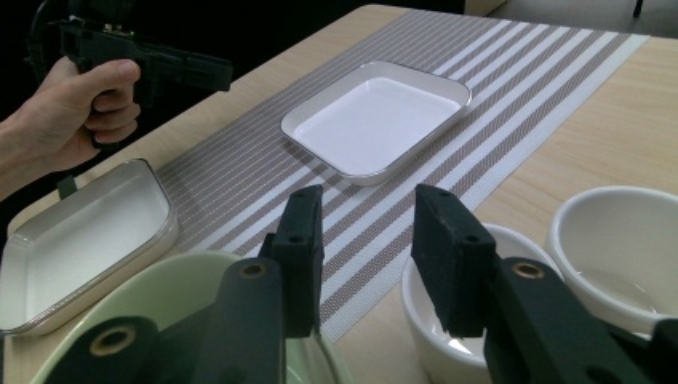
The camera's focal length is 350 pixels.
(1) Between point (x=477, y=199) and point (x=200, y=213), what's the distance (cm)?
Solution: It comes to 24.1 centimeters.
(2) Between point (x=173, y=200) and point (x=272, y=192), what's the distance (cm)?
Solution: It comes to 11.1 centimeters.
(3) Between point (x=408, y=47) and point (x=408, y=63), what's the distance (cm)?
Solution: It comes to 4.2 centimeters.
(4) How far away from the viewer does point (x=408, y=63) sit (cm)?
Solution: Its depth is about 41.5 centimeters.
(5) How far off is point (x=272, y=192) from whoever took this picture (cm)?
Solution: The camera is 31.7 centimeters from point (x=272, y=192).
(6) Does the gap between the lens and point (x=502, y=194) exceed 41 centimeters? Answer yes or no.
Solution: no
